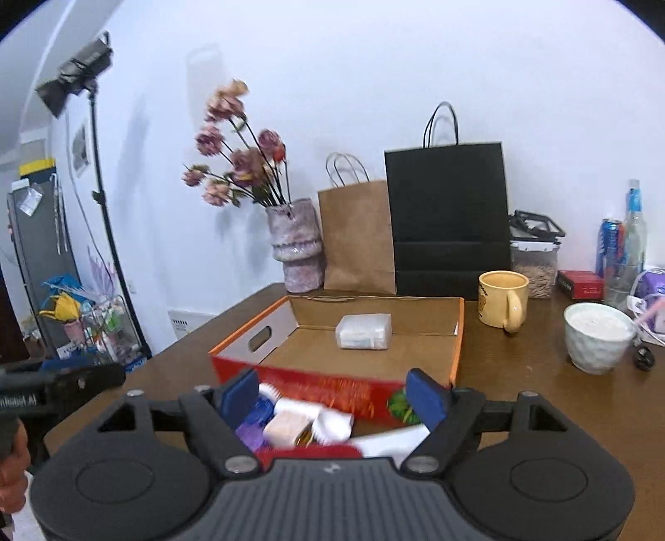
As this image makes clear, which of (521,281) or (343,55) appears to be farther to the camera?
(343,55)

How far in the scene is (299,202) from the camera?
74.5 centimetres

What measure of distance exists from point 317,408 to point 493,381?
0.763 ft

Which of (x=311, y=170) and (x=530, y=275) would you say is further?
(x=311, y=170)

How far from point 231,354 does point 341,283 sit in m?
0.409

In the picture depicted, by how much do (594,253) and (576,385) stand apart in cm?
43.3

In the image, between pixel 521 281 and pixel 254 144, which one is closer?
pixel 521 281

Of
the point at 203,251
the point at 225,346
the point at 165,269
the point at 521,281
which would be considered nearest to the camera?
the point at 225,346

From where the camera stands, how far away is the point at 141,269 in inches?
55.73

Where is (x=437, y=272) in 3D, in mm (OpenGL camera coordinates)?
(220, 61, -633)

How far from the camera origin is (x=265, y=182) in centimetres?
70.5

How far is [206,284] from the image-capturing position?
1.192m

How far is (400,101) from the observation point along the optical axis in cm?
61.3

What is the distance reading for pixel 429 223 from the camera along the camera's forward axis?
606 millimetres

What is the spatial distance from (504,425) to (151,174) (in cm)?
147.2

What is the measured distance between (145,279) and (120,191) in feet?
1.660

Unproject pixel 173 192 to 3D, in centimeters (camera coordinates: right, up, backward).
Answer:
(-65.0, 44.3, -108.6)

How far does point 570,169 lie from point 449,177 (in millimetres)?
310

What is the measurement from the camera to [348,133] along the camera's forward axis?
0.706 metres

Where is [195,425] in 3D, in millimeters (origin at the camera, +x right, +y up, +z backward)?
(-36, -32, -70)

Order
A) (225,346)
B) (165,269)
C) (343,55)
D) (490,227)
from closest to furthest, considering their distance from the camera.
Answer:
1. (225,346)
2. (490,227)
3. (343,55)
4. (165,269)

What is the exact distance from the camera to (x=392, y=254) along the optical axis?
0.698m

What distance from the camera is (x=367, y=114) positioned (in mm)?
663
